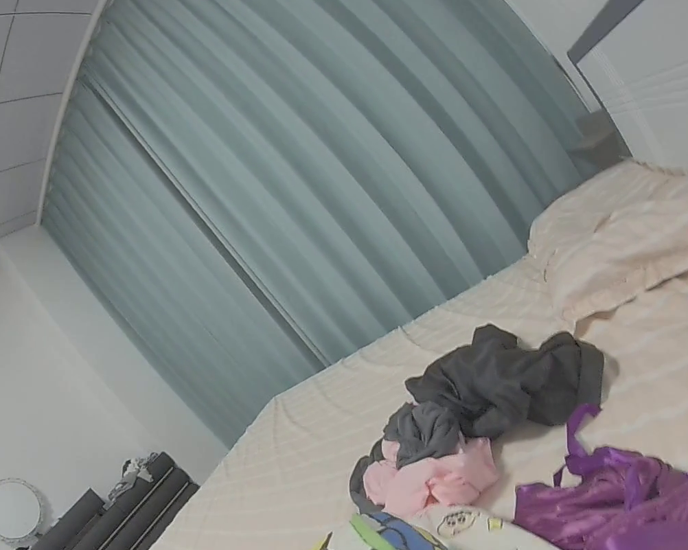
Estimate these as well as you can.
The distance from the camera to point [114, 513] is 1.90 m.
The distance from the camera to point [40, 188] is 2.52 m.
In this image, the depth of point [592, 503] is roughly 0.25 m.
In camera coordinates, point [167, 282] has a depth of 2.34 m.
Looking through the camera, point [568, 474] is about 0.32 m away.
Between point [134, 428] and point [369, 97], the one lying at greater depth is point [134, 428].
